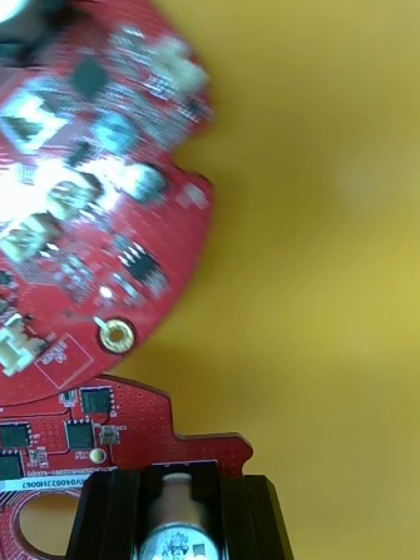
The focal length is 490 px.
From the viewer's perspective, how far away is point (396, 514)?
0.534ft

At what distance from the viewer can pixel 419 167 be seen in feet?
0.370

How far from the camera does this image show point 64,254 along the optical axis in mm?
96

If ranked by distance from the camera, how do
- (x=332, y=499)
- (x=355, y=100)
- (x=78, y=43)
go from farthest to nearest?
1. (x=332, y=499)
2. (x=355, y=100)
3. (x=78, y=43)

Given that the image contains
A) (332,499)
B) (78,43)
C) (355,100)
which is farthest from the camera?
(332,499)

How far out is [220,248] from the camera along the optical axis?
0.114 metres

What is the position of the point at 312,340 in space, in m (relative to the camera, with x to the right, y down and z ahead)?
(0.026, 0.015, 0.128)

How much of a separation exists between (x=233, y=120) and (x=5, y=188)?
0.157ft

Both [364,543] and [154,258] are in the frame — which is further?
[364,543]

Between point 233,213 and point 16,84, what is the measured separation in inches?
2.04

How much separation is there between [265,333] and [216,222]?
3.2 centimetres

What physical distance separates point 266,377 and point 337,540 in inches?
2.84

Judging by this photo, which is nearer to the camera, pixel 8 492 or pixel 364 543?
pixel 8 492

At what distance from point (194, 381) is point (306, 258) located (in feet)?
0.139

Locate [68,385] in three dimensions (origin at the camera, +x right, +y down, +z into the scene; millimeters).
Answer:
(-30, 22, 104)

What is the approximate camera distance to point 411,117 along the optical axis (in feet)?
0.353

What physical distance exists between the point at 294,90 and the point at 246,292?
1.84 inches

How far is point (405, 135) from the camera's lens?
0.358 ft

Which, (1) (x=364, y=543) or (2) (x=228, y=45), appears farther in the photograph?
(1) (x=364, y=543)

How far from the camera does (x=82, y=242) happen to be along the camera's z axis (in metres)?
0.095

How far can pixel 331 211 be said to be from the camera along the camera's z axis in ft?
0.374

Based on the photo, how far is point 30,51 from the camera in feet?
0.274

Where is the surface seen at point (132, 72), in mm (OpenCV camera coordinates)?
(-14, -38, 86)
